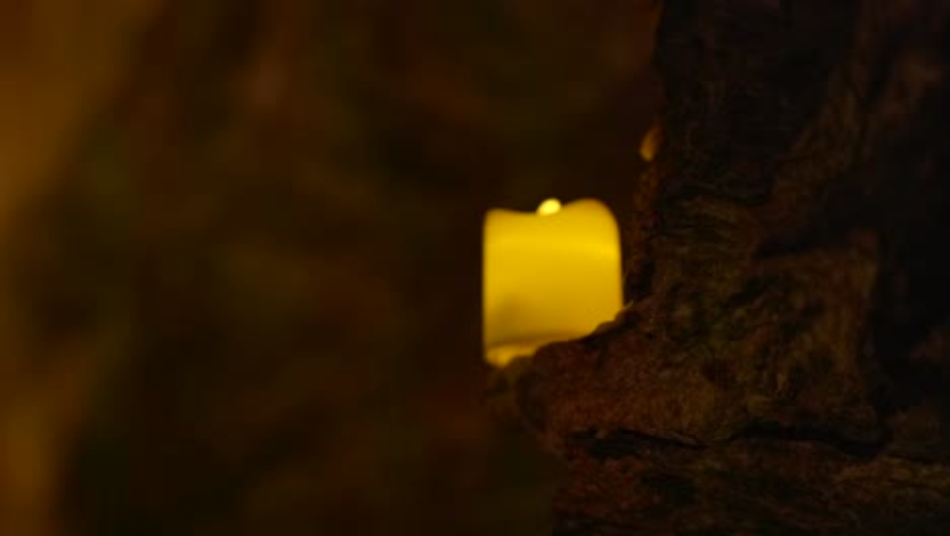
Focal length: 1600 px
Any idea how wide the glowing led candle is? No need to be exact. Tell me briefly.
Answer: To fit around the glowing led candle, the fingers should spread 0.04 meters.
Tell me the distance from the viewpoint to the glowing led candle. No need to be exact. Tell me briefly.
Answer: From the lens, the glowing led candle is about 0.44 meters away.
